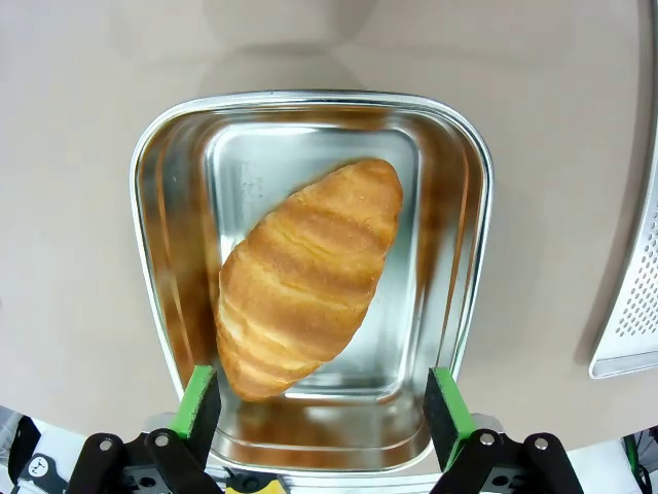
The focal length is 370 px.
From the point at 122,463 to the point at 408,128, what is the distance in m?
0.15

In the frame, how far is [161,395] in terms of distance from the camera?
0.23m

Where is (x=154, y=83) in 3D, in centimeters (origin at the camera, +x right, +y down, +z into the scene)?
(-8.2, -7.8, 14.5)

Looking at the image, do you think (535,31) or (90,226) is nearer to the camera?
(535,31)

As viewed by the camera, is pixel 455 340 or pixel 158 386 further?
pixel 158 386

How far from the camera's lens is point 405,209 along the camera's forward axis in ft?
0.54

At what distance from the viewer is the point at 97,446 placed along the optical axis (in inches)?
2.92

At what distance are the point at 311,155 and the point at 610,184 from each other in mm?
162

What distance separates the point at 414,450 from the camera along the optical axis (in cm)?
16.9

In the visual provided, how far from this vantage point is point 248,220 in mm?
170

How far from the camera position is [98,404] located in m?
0.24

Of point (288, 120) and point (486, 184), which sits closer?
point (486, 184)

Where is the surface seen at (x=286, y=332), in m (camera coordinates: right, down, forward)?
(-0.018, 0.030, 0.142)

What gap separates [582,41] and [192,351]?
0.785 feet

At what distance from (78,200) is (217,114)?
0.333 feet

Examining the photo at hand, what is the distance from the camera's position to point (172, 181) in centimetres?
13.6

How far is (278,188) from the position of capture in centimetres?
16.3

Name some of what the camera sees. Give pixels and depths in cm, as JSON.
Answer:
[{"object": "shiny rectangular steel container", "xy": [452, 205], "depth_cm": 13.8}, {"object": "golden-brown ridged bread roll", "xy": [308, 277], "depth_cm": 13.8}]
